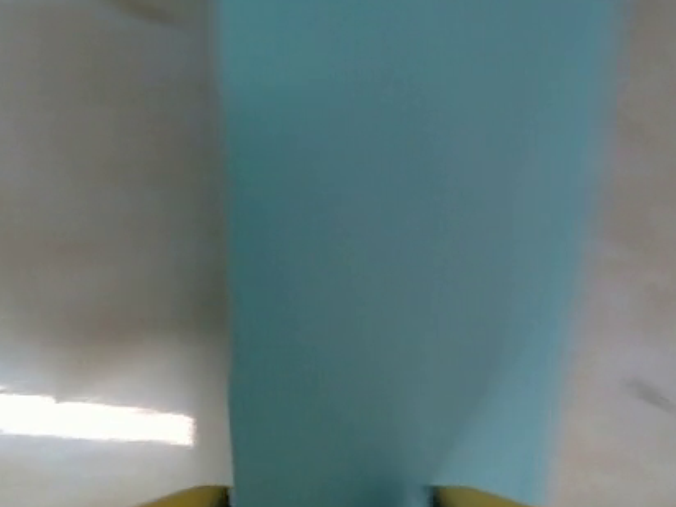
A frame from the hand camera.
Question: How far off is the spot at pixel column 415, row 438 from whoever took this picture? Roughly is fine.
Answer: About 138 millimeters from the camera.

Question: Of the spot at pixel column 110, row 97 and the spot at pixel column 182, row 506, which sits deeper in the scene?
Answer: The spot at pixel column 110, row 97 is more distant.

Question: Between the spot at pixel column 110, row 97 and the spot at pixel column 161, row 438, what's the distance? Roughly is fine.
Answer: roughly 65 millimeters

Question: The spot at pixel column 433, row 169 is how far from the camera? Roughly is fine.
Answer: About 123 millimeters from the camera.

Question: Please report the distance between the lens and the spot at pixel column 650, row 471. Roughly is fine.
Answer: Approximately 167 millimeters.

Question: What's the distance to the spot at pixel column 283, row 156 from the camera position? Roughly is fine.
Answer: Close to 114 millimeters.

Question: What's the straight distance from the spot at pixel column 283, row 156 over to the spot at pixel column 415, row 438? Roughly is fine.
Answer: I'd say 67 millimeters.

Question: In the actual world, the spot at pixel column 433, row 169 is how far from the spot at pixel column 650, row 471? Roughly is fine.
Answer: About 106 millimeters.

